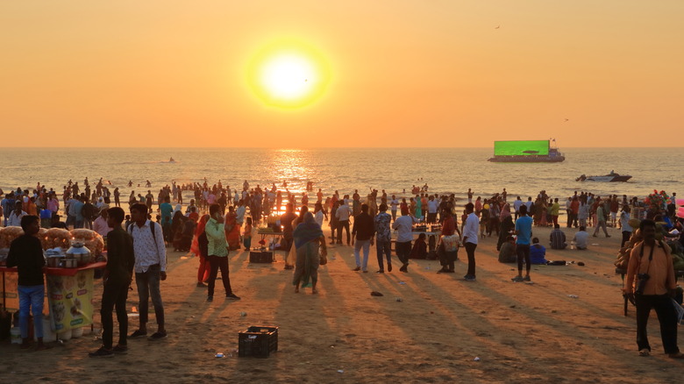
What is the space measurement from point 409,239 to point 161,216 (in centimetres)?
811

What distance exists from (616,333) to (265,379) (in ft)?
17.5

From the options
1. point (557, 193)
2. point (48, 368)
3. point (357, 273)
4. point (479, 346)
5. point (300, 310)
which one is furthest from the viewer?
point (557, 193)

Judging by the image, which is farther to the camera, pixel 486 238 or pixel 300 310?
pixel 486 238

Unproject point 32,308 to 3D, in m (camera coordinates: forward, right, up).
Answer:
(8.17, -3.69, -1.39)

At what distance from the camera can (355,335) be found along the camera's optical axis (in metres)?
9.45

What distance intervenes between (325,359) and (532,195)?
236ft

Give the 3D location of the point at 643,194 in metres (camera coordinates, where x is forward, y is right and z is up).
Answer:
(77.62, 34.19, -0.25)

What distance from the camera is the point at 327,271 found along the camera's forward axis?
51.6ft

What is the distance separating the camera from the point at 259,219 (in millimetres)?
32688

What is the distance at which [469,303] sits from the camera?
11945 mm

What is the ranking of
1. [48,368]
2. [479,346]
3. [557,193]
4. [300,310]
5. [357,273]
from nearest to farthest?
[48,368], [479,346], [300,310], [357,273], [557,193]

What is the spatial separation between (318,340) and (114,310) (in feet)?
11.9

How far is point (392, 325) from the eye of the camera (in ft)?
33.1

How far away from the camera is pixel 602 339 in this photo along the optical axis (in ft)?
30.9

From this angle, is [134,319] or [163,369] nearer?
[163,369]

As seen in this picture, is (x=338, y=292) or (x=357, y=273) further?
(x=357, y=273)

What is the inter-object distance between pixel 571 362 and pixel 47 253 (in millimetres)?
6523

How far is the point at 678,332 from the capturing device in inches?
391

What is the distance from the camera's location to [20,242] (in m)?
8.01

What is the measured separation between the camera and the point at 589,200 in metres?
32.8

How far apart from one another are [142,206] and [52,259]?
1.25 m

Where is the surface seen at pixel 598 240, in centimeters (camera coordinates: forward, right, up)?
(2367, 888, -168)
